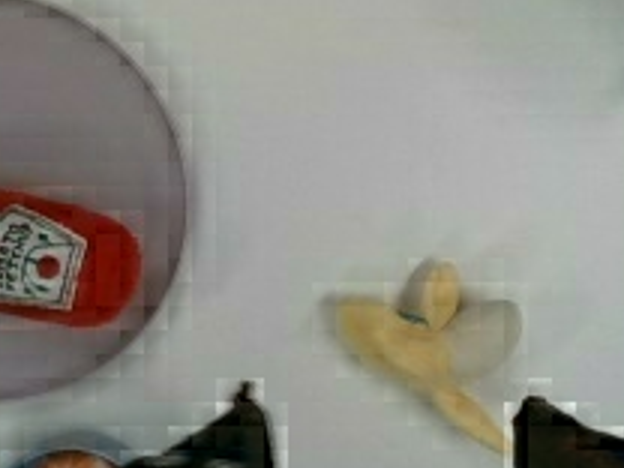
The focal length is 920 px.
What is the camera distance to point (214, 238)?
577 mm

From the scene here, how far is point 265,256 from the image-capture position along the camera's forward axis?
22.83 inches

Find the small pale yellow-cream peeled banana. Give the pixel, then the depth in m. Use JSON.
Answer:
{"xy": [424, 340], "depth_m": 0.586}

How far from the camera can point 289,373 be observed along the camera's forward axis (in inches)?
22.68

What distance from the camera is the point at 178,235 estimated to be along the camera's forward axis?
1.881 ft

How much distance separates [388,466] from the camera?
0.579 meters

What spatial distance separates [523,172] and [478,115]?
0.046 metres

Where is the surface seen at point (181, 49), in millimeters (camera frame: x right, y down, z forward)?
(-83, -117, 586)

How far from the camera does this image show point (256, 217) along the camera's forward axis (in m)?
0.581

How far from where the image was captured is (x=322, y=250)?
585 mm

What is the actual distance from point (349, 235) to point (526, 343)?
130mm

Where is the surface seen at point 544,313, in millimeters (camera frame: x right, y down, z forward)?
(145, 51, 600)

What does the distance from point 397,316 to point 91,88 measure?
0.783 feet

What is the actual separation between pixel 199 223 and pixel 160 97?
8.3 centimetres

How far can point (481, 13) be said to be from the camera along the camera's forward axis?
24.04 inches
